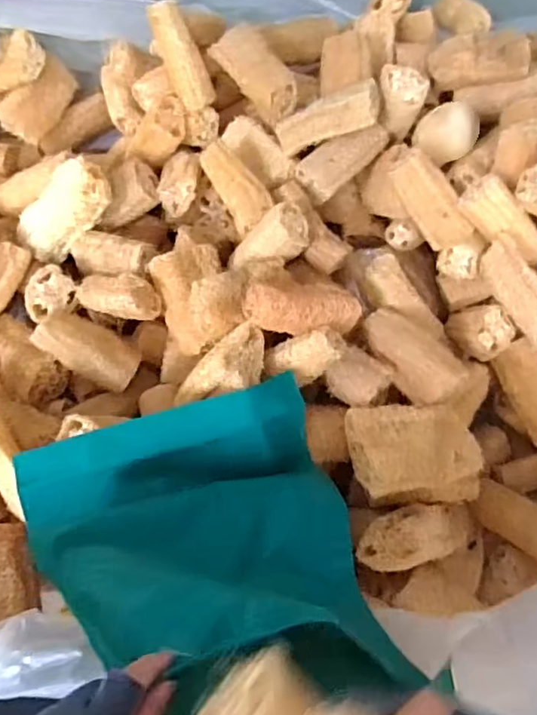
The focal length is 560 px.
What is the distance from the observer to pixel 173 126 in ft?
2.305

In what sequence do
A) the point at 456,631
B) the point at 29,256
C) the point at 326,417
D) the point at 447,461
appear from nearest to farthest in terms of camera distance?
the point at 456,631 → the point at 447,461 → the point at 326,417 → the point at 29,256

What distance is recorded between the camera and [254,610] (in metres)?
0.365

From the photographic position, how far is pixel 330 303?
1.881 feet

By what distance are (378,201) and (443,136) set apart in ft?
0.353

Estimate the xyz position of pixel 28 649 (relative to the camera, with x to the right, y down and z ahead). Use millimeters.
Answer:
(-184, 223, 428)

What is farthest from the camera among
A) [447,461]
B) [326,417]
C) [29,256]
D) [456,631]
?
[29,256]

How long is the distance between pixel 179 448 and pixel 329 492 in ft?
0.480

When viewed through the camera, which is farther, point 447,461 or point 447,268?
point 447,268

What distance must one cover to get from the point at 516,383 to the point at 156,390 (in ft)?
1.339

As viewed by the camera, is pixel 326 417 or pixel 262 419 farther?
pixel 326 417

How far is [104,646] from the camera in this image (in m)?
0.326

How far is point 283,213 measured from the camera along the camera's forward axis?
0.620 meters

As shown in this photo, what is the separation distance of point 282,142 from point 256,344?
27.7 cm

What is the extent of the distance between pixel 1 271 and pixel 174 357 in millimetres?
237

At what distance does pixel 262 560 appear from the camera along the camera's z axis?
1.587ft

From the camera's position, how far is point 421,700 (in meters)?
0.259

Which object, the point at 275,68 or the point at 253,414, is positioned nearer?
the point at 253,414

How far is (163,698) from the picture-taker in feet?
0.978

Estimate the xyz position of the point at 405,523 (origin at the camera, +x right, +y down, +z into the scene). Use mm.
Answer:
(126, 153, 513)

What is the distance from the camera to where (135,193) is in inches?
27.44

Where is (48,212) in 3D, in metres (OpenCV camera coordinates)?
(-0.268, -0.177, 0.684)

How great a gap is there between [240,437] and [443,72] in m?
0.532
